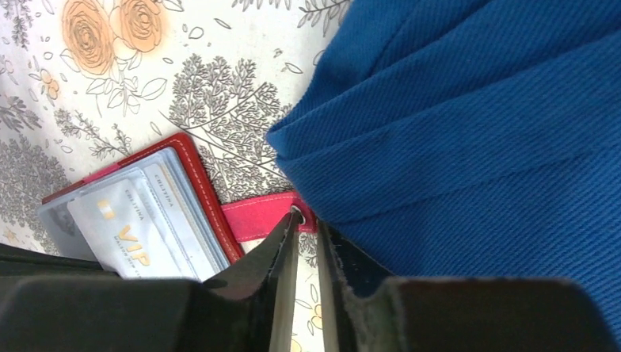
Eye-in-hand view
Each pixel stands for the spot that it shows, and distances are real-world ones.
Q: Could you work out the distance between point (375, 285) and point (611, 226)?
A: Around 5.7 cm
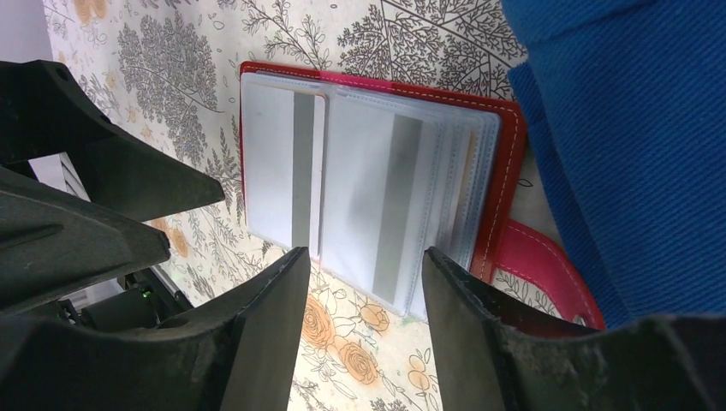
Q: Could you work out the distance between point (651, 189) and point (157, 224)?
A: Around 38.9 cm
